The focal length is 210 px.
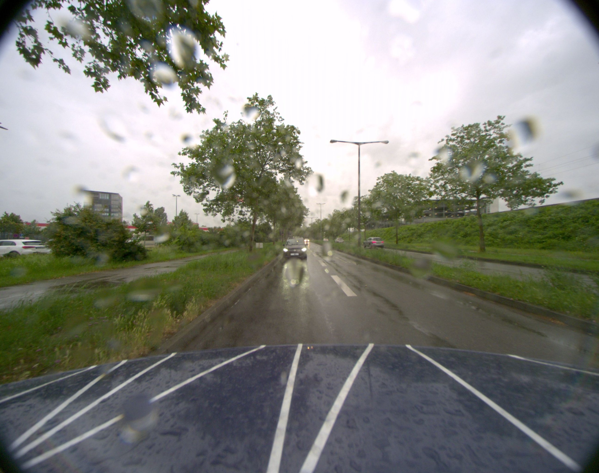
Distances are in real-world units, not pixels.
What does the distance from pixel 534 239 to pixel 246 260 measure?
31.3 metres

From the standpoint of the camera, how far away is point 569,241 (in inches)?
797

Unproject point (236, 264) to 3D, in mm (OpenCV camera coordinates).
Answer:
(-3005, 1208, 9841)

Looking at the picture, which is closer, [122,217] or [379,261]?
[379,261]

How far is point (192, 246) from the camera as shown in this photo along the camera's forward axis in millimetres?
21352

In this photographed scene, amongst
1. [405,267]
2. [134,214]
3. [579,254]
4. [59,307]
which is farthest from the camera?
[134,214]

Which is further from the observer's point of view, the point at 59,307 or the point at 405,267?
the point at 405,267

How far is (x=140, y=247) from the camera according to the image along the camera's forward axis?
13.9 metres

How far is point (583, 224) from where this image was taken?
2124 cm

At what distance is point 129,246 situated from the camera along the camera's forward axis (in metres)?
13.5

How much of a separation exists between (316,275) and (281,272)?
78.8 inches

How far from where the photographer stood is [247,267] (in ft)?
31.6

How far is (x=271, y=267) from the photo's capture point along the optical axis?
488 inches

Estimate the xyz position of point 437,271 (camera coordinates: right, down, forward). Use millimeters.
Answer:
(5088, 1220, 7814)

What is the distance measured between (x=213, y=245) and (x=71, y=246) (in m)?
15.4

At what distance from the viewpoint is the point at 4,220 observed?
1223 inches

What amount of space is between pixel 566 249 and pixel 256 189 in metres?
28.8

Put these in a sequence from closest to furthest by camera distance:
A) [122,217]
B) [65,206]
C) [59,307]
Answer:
[59,307], [65,206], [122,217]

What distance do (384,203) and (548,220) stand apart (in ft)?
60.2

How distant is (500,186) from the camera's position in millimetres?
14864

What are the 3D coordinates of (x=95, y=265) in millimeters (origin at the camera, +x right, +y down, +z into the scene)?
(-11164, 1441, 11435)

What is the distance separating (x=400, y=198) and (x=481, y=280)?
2368 centimetres
